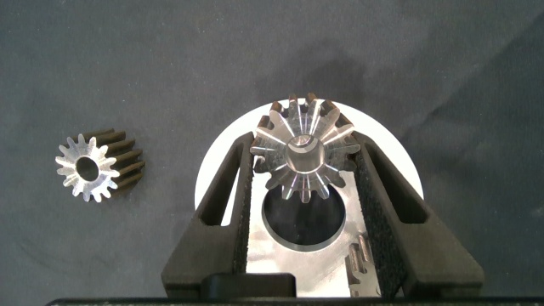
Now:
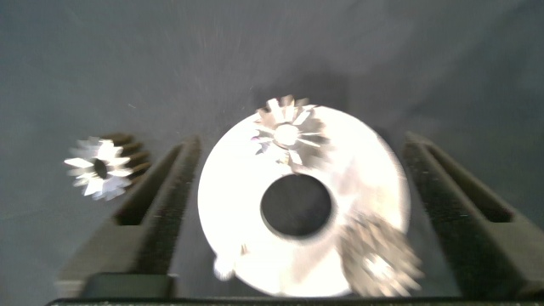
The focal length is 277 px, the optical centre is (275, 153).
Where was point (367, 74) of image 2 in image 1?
[386, 70]
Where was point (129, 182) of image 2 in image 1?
[119, 183]
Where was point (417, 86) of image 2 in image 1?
[443, 85]
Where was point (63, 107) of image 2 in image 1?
[50, 99]
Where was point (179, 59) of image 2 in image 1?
[175, 49]
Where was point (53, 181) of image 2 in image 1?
[42, 178]
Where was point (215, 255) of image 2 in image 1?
hidden
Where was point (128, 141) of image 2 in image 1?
[119, 139]
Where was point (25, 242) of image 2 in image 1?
[15, 241]
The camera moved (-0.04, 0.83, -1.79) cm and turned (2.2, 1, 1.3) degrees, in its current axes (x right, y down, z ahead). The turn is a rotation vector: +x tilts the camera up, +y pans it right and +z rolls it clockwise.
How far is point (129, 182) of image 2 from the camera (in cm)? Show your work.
Same point in image 1: (119, 183)
Lens distortion: small
With the camera's turn undone = (119, 183) rotated by (-2.2, -1, -1.3) degrees = (113, 198)
Disparity in x = 113 - 129 = -16 px
Pixels from centre = 113 - 275 = -162 px
Depth = (focal length * move right - pixels from centre * move ahead) / disparity = (277 * (-0.04) - (-162) * (-1.79)) / (-16) = (-11.08 - 289.98) / (-16) = -301.06 / (-16) = 18.8 cm
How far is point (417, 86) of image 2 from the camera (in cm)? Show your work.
Same point in image 1: (443, 85)
Lens distortion: small
With the camera's turn undone = (443, 85) rotated by (-2.2, -1, -1.3) degrees = (434, 93)
Disparity in x = 434 - 417 = 17 px
Pixels from centre = 434 - 275 = 159 px
Depth = (focal length * move right - pixels from centre * move ahead) / disparity = (277 * (-0.04) - 159 * (-1.79)) / 17 = (-11.08 - (-284.61)) / 17 = 273.53 / 17 = 16.1 cm
